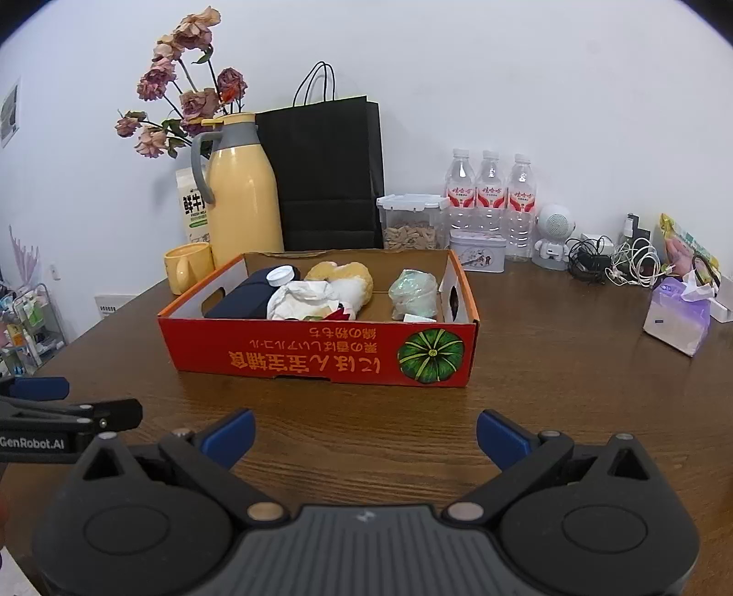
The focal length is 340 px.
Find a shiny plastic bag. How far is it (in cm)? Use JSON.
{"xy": [413, 295], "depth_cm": 39.8}
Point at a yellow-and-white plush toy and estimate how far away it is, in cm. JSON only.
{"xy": [352, 282], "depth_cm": 42.8}
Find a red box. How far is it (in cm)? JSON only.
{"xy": [375, 348], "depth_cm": 29.9}
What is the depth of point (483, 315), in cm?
44.3
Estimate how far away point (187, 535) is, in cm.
4.4
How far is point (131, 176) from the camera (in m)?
0.805
